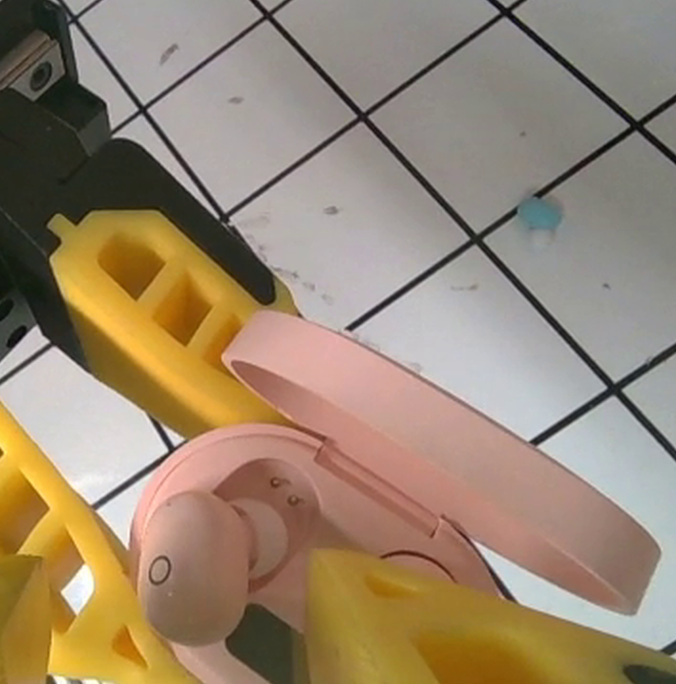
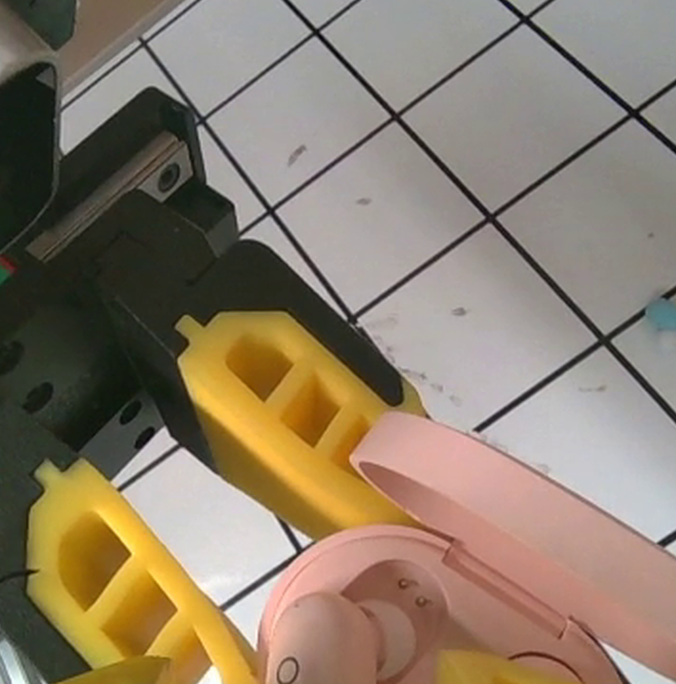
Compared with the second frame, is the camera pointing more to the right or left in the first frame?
right
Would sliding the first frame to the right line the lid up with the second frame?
yes
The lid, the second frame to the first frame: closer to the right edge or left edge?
left edge
